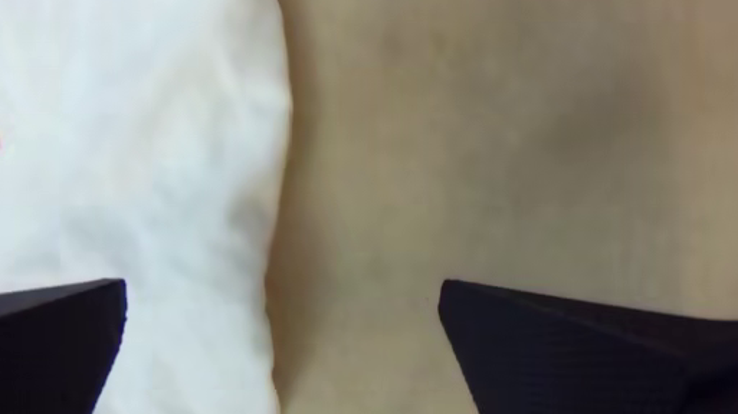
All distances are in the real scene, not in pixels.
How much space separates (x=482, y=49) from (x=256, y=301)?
0.110 meters

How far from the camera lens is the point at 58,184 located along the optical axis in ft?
0.528

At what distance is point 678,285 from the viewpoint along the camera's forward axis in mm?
169

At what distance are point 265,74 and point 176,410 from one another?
0.132 m

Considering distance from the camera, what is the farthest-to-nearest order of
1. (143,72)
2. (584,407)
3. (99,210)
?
(99,210)
(143,72)
(584,407)

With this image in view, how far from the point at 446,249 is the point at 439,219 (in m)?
0.011

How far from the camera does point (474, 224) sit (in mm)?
163

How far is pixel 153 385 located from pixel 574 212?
16.6cm

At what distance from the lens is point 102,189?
16.0 centimetres

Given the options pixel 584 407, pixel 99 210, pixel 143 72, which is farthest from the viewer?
pixel 99 210

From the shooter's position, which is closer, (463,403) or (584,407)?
(584,407)

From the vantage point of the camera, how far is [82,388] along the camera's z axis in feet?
0.248

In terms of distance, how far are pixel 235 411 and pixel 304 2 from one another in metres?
0.148

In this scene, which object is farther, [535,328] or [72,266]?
[72,266]

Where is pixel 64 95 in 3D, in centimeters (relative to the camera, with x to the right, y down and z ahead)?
(-10.9, -3.9, 15.0)

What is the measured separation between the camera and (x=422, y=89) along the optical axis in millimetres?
150

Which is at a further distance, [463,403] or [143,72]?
[463,403]

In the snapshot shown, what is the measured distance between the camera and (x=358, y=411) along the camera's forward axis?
187mm

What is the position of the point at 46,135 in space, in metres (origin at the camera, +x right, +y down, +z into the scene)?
(-0.120, -0.025, 0.155)

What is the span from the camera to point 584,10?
140mm

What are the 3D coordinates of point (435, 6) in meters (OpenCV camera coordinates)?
(0.022, -0.060, 0.142)

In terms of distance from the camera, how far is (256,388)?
16.9cm

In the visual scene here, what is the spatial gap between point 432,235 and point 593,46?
8.3cm
